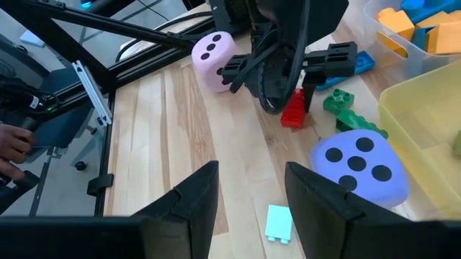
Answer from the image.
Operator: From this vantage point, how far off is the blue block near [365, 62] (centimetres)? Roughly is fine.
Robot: 37
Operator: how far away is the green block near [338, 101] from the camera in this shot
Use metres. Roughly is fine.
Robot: 0.34
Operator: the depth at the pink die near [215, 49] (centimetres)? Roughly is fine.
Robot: 40
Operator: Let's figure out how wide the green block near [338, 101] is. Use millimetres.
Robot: 34
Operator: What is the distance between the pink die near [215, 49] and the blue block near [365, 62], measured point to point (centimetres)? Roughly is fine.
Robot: 24
